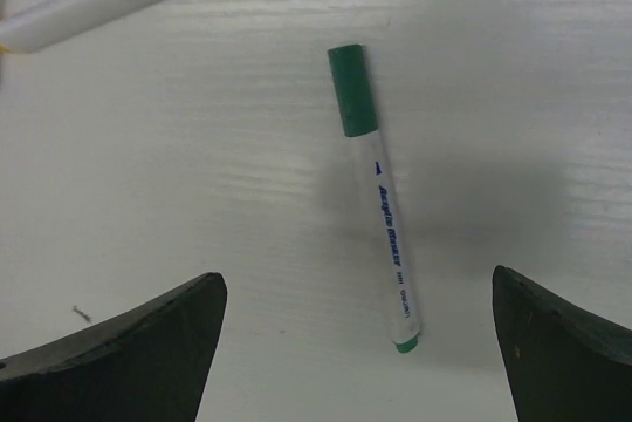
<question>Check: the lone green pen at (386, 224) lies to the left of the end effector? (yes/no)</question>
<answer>No.</answer>
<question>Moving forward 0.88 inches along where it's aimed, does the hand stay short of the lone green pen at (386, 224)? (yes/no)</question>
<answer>Yes.</answer>
